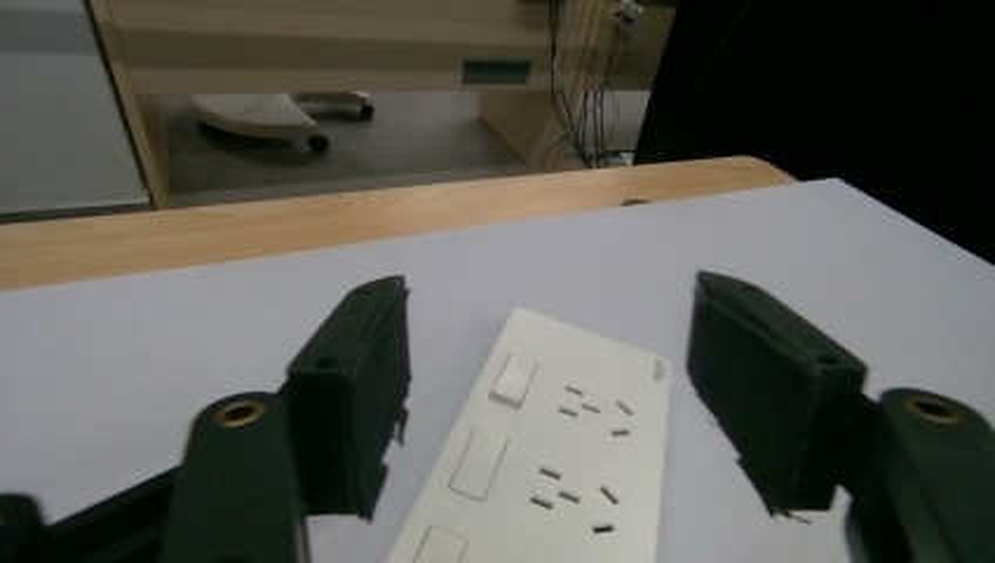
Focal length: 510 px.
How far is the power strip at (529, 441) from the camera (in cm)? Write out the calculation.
Actual span ≈ 8.9 cm
Opposite edges: (449, 435), (664, 452)
Span in the image = √((664 − 449)² + (452 − 435)²) = 216 px
Depth = focal length × actual span ÷ span in the image = 510 × 8.9 ÷ 216 = 21.0 cm
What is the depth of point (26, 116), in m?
1.028
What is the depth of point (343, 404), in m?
0.070
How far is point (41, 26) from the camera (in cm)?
95.7
